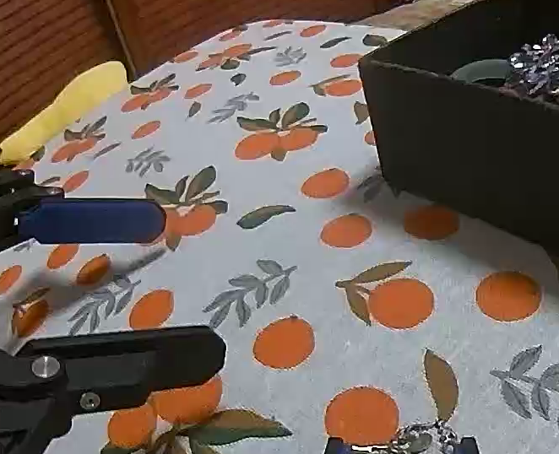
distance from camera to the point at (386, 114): 18.5 cm.
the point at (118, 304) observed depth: 20.9 cm.
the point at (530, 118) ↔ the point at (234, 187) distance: 14.4 cm.
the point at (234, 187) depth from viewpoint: 24.6 cm.
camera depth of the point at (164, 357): 13.1 cm.
